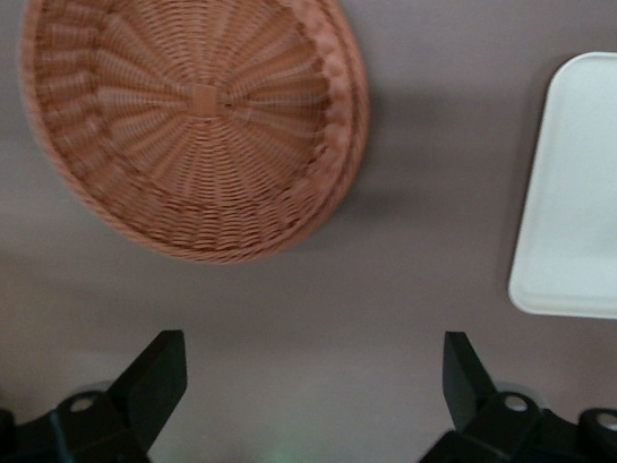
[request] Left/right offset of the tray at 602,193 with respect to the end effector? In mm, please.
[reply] right by 256
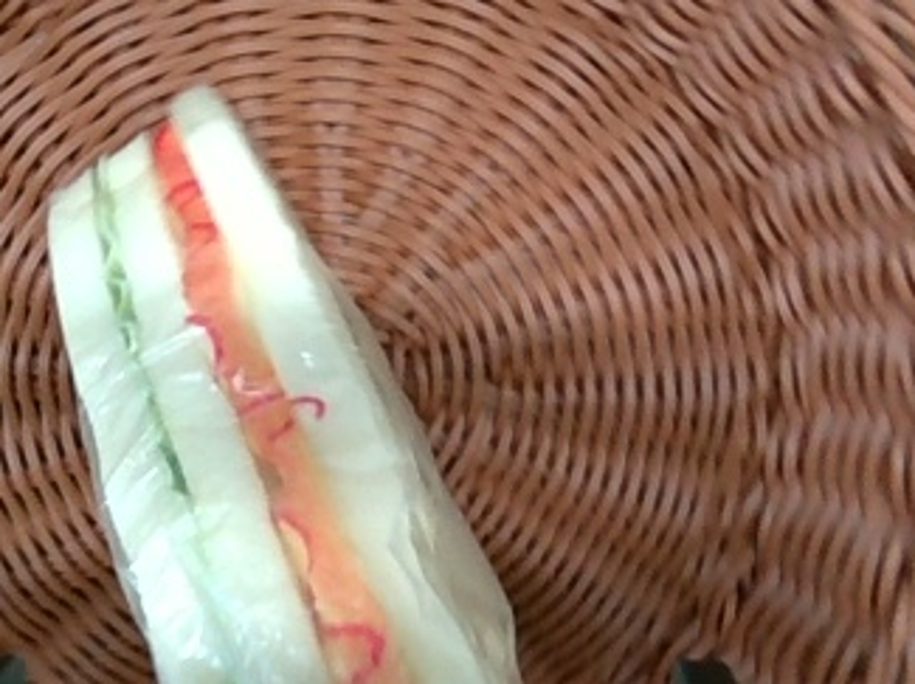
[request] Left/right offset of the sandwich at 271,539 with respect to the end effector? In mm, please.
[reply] left by 15
